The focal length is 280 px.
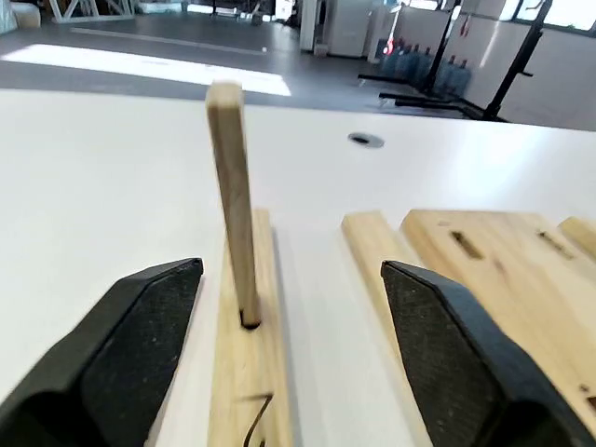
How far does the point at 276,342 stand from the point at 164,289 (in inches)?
3.50

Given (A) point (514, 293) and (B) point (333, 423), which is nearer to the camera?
(B) point (333, 423)

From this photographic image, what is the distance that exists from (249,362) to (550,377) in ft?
0.524

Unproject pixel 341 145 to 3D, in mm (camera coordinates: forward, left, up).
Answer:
(399, -62, 139)

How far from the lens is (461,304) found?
0.064 m

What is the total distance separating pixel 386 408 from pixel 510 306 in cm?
10.4

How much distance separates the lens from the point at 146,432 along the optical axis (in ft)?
0.220

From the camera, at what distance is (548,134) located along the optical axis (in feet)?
1.808

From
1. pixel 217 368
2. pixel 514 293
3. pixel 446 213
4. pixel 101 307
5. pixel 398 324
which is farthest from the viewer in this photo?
pixel 446 213

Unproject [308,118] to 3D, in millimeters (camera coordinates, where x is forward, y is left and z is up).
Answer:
(462, -18, 205)

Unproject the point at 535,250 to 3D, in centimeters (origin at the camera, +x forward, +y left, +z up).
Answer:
(22.6, -19.0, -0.6)

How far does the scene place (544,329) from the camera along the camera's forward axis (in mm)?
170

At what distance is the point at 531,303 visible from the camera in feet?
0.606

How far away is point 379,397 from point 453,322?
11.5 centimetres

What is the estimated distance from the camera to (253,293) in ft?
0.446

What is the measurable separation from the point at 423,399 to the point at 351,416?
87 mm

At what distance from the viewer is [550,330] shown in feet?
0.559

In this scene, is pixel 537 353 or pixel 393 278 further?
pixel 537 353

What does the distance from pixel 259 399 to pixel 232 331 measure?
3.7 cm

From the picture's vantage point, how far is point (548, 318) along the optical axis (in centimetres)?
17.7

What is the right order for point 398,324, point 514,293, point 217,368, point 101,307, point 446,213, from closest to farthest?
point 101,307 < point 398,324 < point 217,368 < point 514,293 < point 446,213

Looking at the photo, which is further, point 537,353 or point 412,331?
point 537,353

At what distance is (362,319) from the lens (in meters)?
0.192
